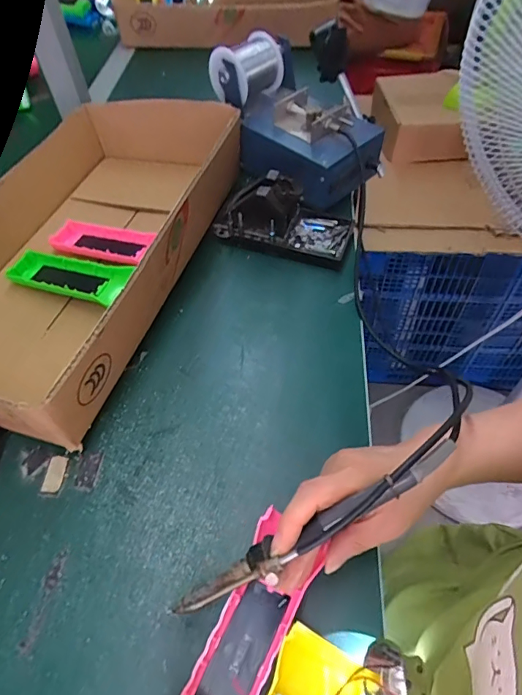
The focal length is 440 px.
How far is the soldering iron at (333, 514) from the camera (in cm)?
27.1
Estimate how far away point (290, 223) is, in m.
0.467
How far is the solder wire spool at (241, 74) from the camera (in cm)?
54.6
